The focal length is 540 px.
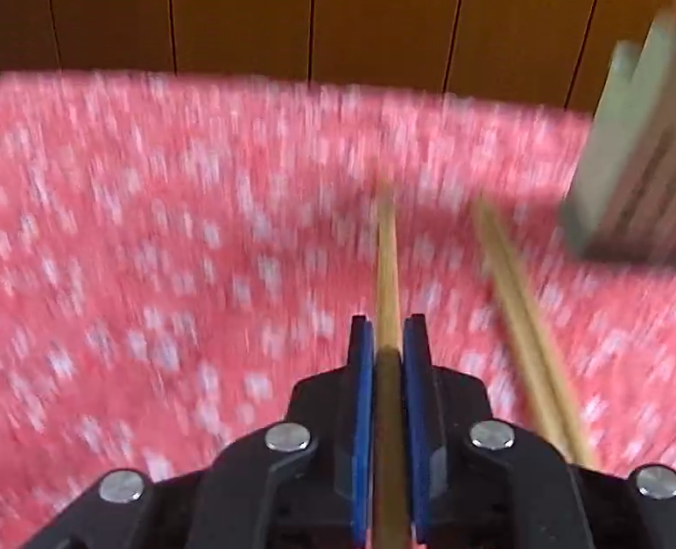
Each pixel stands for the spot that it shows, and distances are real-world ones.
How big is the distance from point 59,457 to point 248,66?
4.442 ft

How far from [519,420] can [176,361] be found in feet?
0.488

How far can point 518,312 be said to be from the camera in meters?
0.254

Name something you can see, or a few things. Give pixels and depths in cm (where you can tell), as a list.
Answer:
- wooden chopstick (388, 261)
- pink floral cloth (84, 287): 25.0 cm

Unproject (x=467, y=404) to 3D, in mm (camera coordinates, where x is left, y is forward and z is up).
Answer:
(-21, 85, -22)

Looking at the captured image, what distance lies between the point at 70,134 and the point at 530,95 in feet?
4.533

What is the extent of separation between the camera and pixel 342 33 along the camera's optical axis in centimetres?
130.3

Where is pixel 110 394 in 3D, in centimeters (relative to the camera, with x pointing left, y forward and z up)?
(9.7, 21.3, -5.3)

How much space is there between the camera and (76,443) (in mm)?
196

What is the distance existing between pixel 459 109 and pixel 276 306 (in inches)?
8.69

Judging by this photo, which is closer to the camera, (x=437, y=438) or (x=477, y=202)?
(x=437, y=438)

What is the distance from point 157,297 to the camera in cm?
25.1

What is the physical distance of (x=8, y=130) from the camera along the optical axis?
0.335 m

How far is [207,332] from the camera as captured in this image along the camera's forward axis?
239mm

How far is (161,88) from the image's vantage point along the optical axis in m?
0.378

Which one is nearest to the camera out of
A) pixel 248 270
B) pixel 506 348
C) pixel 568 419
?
pixel 568 419

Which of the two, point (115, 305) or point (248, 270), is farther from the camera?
point (248, 270)

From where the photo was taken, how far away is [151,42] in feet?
4.326
